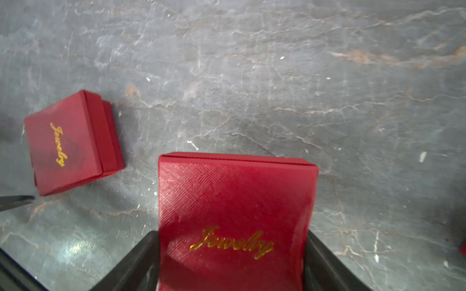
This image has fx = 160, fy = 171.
To center the red jewelry box near (237, 203) on the tool axis, the gripper moves 0.2in right and 1.0in up.
In this image, the depth of the red jewelry box near (237, 203) is roughly 3.3in.
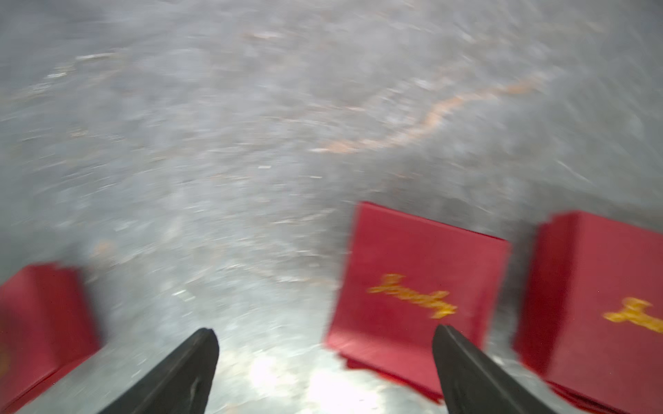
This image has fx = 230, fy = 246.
In this image, the depth of the small red box near (424, 270) is roughly 5.2in.
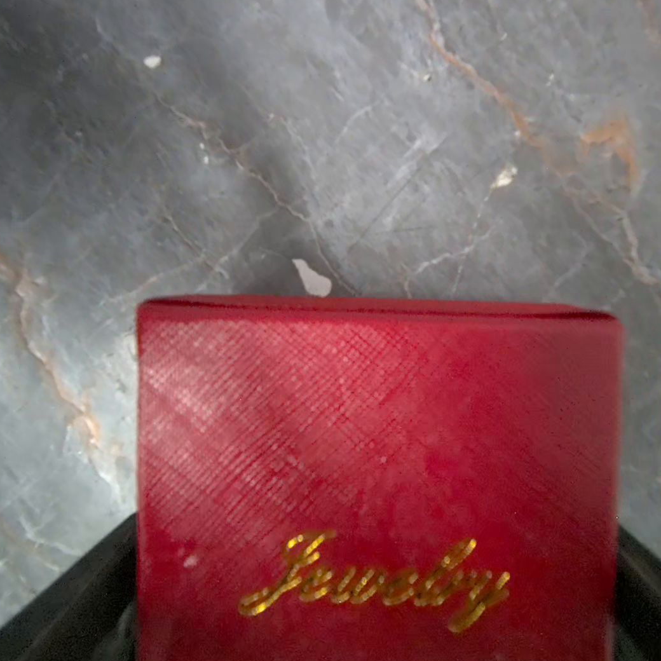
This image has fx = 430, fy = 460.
In this image, the depth of the small red box near (379, 450) is roughly 2.8in.
